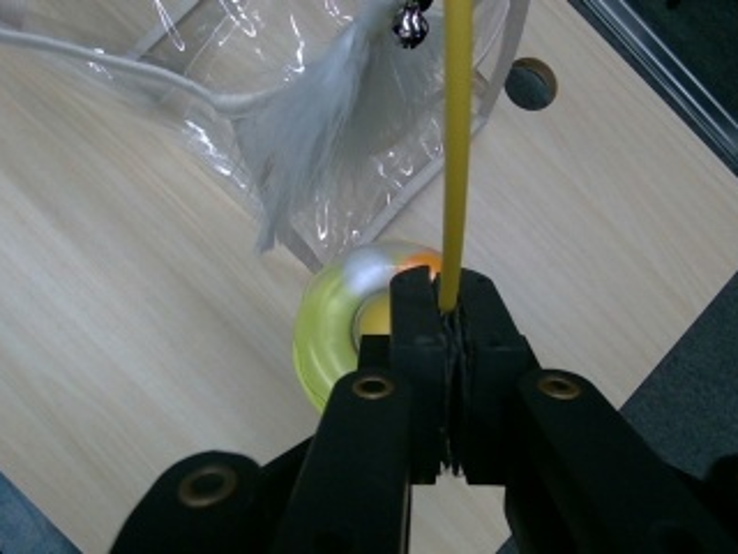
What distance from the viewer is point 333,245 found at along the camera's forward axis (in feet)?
1.328

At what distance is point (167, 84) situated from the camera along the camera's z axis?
408mm

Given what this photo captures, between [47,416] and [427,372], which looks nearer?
[427,372]

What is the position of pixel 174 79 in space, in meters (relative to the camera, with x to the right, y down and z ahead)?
(-0.155, -0.157, 0.406)

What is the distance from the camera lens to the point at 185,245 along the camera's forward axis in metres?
0.401

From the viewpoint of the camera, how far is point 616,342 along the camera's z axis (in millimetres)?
416

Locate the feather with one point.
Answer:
(310,128)

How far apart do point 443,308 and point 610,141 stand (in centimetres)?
41.1

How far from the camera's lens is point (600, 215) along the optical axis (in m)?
0.427

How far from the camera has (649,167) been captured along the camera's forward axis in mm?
436

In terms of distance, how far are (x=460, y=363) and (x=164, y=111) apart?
39.9 centimetres

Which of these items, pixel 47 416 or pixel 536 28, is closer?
pixel 47 416

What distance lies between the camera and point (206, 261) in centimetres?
40.1

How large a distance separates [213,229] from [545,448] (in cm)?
37.7

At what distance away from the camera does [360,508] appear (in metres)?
0.051

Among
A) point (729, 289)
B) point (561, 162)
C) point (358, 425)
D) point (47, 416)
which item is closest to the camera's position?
point (358, 425)

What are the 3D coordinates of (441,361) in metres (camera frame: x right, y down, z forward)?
(0.012, 0.014, 0.081)

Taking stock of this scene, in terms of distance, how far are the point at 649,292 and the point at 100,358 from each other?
45.0 cm

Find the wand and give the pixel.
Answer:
(455, 148)
